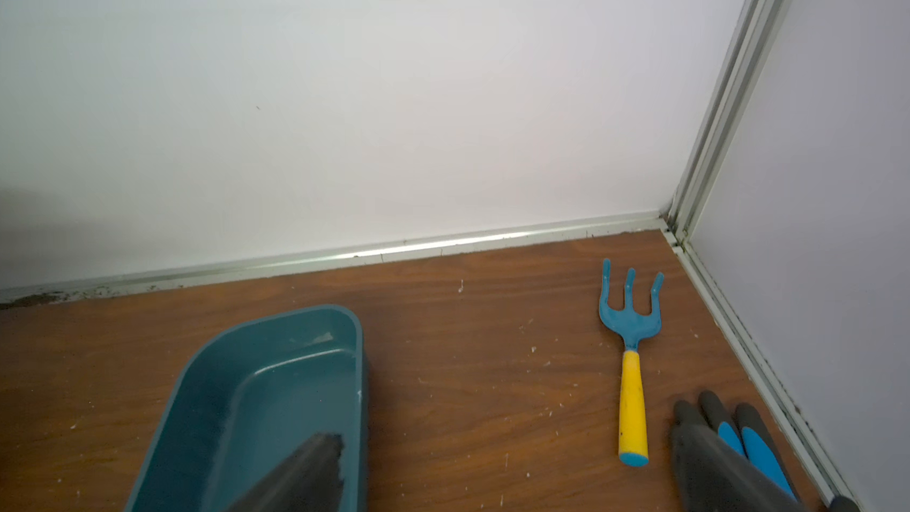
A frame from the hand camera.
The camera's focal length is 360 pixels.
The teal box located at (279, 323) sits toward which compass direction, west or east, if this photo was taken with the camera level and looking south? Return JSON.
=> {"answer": "east"}
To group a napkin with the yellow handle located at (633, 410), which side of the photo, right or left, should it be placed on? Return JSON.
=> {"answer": "right"}
